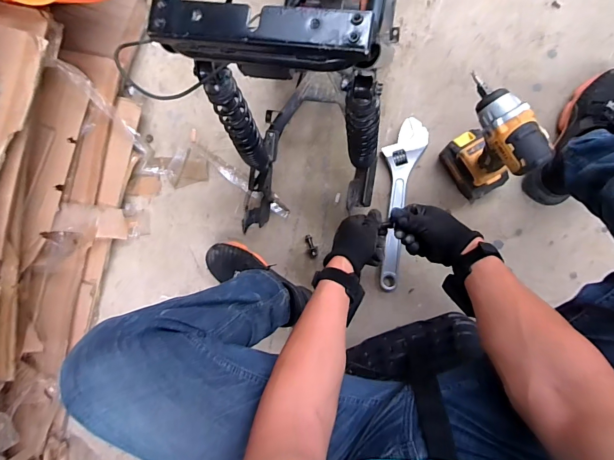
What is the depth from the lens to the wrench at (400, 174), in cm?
75.3
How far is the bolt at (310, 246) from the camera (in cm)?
78.5
